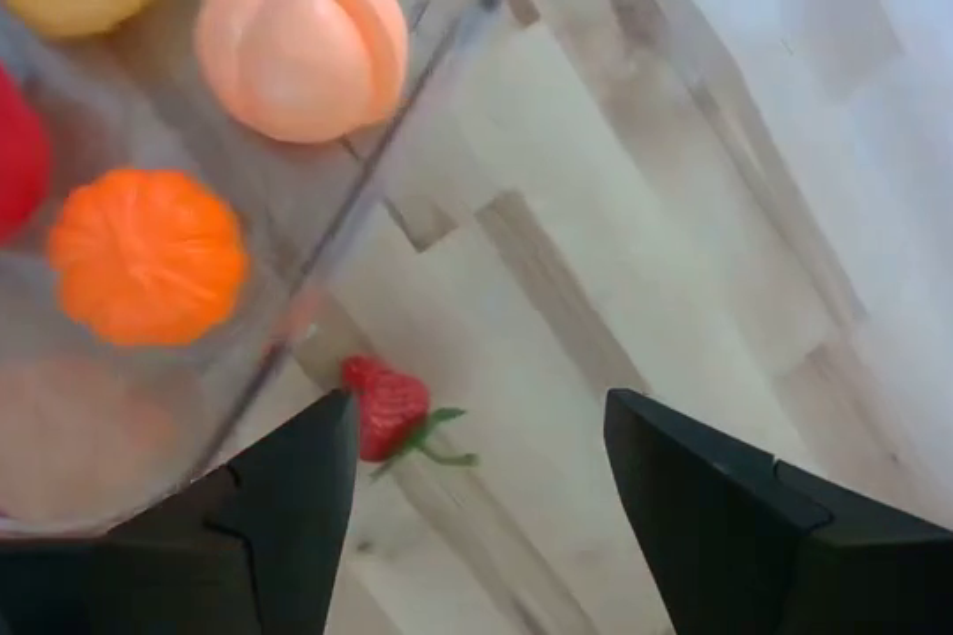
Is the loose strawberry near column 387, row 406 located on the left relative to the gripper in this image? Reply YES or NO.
YES.
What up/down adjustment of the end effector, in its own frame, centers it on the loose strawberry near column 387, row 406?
3.5 cm down.
